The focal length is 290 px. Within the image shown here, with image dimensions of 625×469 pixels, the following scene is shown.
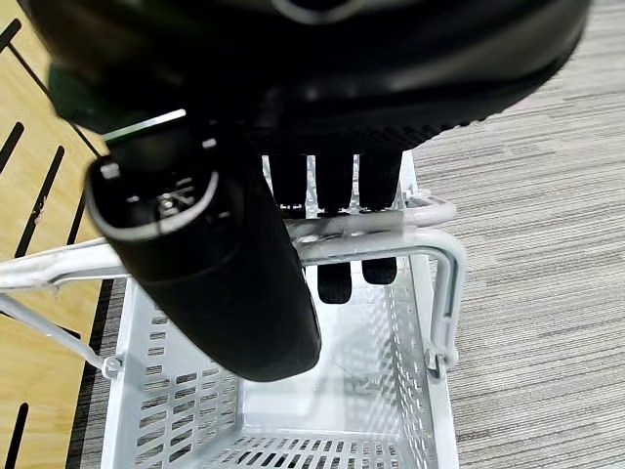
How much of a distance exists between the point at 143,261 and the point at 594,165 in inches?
43.69

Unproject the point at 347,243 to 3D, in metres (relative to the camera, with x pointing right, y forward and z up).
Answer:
(0.011, 0.091, 0.000)

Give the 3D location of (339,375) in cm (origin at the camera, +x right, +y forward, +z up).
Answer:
(4.0, 42.9, -19.1)

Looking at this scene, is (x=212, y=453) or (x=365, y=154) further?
(x=212, y=453)

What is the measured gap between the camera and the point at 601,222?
70.4cm

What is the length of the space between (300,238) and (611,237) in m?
0.91

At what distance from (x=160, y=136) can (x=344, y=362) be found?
0.44 m

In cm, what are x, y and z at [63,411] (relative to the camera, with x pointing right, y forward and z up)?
(-42.7, 50.6, -28.9)

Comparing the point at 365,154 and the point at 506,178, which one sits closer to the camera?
the point at 365,154

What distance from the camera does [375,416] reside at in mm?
391

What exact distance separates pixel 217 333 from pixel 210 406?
328 millimetres

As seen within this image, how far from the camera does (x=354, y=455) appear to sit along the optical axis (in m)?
0.32

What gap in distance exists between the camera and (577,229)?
0.70 meters

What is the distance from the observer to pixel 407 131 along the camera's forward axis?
61 mm

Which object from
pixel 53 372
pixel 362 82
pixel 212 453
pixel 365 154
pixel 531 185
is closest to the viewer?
pixel 362 82

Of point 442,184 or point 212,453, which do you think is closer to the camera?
point 212,453

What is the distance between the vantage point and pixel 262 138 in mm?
60

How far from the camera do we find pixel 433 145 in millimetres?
912

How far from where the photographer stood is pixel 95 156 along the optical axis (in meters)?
0.73

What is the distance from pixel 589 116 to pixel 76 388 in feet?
4.88

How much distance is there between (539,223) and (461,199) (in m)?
0.18

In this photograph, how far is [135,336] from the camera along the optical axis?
0.25 meters

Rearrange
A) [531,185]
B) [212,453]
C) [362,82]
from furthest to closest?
[531,185]
[212,453]
[362,82]
